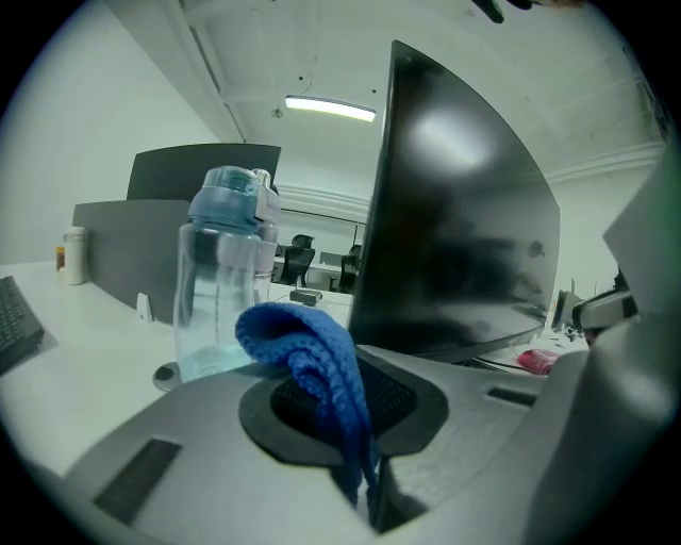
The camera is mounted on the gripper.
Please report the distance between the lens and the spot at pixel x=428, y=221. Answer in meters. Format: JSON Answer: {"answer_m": 0.12}
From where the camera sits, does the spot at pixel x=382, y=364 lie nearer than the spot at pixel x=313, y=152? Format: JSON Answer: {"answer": true}
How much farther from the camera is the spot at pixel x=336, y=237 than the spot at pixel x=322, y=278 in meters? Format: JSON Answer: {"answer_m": 0.46}
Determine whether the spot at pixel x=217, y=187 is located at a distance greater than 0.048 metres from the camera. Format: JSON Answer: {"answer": true}
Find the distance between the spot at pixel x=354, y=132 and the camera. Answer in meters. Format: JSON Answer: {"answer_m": 2.35}
